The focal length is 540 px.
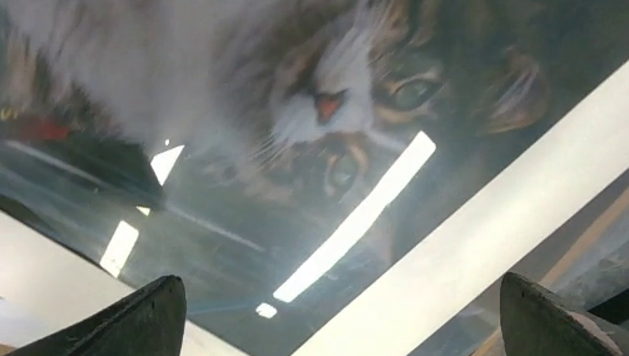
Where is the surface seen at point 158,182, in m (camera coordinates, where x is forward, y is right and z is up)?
(0.165, -0.046, -0.002)

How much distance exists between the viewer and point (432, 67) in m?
0.177

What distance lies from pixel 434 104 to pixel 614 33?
0.245 feet

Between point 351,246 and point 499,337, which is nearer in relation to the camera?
point 351,246

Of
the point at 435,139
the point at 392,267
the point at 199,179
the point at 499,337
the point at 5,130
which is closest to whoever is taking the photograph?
the point at 5,130

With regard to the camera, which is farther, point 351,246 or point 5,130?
point 351,246

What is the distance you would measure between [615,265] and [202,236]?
21.3 cm

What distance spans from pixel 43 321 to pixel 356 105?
0.121m

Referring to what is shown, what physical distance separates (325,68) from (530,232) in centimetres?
12.5

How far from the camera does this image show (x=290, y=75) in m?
0.163

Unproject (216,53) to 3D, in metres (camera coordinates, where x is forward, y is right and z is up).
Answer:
(0.153, -0.027, 0.034)

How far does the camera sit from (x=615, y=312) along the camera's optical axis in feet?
0.905

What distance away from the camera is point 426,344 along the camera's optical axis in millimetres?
242

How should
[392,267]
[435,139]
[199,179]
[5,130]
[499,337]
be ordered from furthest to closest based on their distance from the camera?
[499,337] → [392,267] → [435,139] → [199,179] → [5,130]

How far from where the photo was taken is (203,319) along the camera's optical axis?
194 mm

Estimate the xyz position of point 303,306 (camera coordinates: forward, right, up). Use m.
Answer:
(0.207, -0.004, -0.050)

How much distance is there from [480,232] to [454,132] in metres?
0.051

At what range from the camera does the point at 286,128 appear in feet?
0.558

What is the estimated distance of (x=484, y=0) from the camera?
6.76 inches

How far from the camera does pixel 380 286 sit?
21.5cm

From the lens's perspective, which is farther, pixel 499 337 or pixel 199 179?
pixel 499 337

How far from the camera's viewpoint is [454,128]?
0.627ft

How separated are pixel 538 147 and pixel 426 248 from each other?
5.9 centimetres
